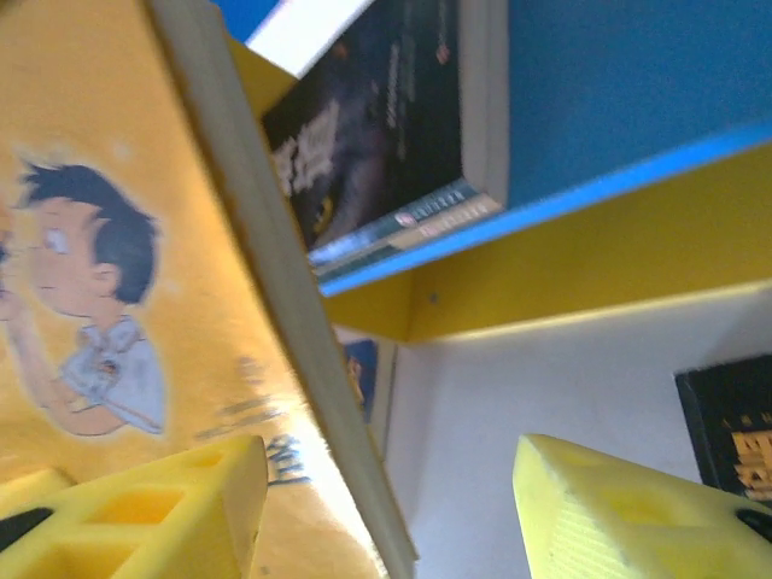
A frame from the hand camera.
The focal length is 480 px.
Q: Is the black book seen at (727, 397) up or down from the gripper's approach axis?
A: down
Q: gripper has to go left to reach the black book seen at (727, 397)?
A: no
